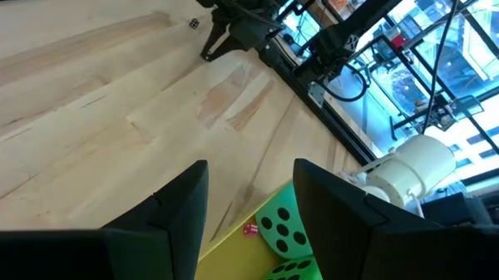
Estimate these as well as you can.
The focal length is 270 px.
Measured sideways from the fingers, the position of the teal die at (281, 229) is two inches right.
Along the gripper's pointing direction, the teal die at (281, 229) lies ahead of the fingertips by seven inches.
